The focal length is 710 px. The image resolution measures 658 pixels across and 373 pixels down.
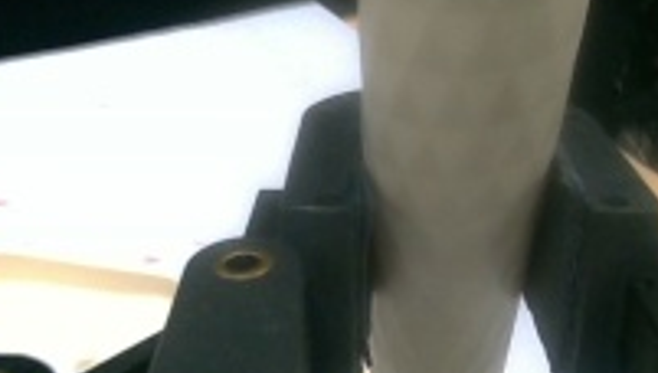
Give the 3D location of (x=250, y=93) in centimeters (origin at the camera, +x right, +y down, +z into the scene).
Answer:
(-4.9, -5.9, 45.1)

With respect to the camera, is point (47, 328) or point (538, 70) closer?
point (538, 70)

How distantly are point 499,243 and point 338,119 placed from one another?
0.028m

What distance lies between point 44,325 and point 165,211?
0.080 metres

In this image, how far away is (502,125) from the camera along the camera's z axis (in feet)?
0.241

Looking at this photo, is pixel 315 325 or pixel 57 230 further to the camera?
pixel 57 230

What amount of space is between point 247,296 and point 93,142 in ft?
1.134

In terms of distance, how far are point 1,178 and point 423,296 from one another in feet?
1.039

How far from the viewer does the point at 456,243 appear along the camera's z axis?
8.6 centimetres

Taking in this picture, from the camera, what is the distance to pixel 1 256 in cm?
30.6

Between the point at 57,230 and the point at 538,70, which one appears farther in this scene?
the point at 57,230

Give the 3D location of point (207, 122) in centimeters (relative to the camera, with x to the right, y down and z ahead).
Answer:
(-7.0, -3.8, 42.0)

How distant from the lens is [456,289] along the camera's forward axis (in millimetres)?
91

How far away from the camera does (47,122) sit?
40.0cm

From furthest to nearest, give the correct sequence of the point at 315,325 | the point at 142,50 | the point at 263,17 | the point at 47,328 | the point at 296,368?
the point at 263,17 > the point at 142,50 > the point at 47,328 > the point at 315,325 > the point at 296,368

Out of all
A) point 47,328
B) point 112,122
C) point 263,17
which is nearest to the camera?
point 47,328

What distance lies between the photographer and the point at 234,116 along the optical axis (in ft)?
1.409

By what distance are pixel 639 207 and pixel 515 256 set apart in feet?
0.064

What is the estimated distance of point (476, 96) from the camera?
7.1 cm

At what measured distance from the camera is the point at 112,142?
39.4 centimetres

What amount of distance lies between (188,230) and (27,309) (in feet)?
0.253

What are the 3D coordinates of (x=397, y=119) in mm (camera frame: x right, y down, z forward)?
(8, -7, 76)

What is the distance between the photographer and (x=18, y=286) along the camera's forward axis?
12.18 inches
